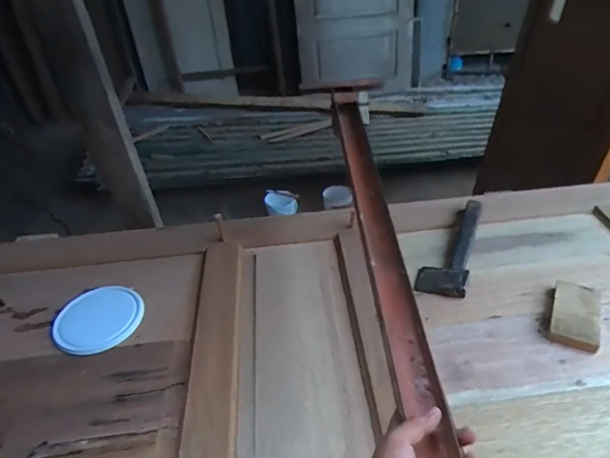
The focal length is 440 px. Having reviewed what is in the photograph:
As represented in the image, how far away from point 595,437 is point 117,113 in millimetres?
1479

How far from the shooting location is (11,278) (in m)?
1.067

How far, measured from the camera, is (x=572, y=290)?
863 mm

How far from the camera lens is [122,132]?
5.079 ft

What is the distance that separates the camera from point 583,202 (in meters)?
1.140

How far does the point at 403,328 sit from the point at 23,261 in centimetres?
100.9

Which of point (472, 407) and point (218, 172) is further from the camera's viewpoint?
point (218, 172)

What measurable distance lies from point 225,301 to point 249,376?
0.201m

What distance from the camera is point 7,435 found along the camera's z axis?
754mm

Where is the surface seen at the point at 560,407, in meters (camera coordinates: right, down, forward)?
(0.435, 0.304, 0.707)

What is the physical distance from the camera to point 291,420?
734 mm

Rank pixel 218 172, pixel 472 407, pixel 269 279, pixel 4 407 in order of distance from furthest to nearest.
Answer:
pixel 218 172, pixel 269 279, pixel 4 407, pixel 472 407

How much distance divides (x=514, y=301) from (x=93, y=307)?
35.31 inches

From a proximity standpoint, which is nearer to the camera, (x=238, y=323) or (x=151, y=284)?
(x=238, y=323)

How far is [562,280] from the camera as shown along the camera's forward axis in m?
0.923

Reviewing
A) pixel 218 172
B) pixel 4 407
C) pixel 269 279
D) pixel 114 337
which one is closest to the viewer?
pixel 4 407

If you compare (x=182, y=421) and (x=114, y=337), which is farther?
(x=114, y=337)

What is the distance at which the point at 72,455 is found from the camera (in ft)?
2.370

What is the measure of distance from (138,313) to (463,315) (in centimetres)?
68.3

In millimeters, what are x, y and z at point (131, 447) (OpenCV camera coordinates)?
(-286, 362, 729)

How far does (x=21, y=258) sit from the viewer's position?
1.136 meters

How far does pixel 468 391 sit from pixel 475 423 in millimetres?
61

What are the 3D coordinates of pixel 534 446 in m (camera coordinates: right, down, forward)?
(0.365, 0.346, 0.661)
